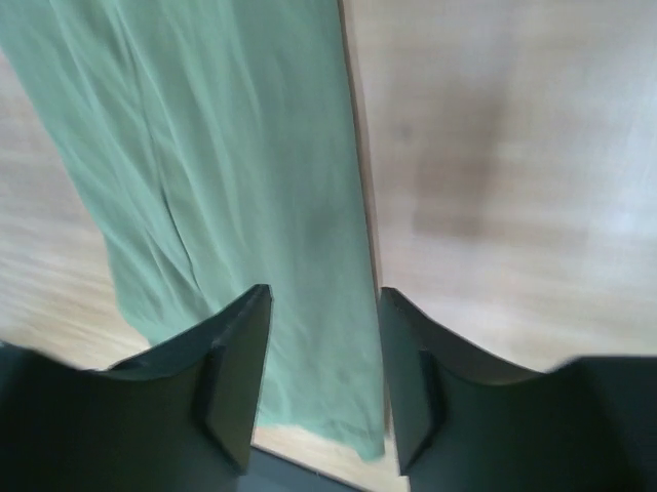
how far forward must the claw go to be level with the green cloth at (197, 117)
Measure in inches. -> That'd be 3.4 inches.
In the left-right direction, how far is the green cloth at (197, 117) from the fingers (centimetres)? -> My estimate is 6.0 centimetres to the left.
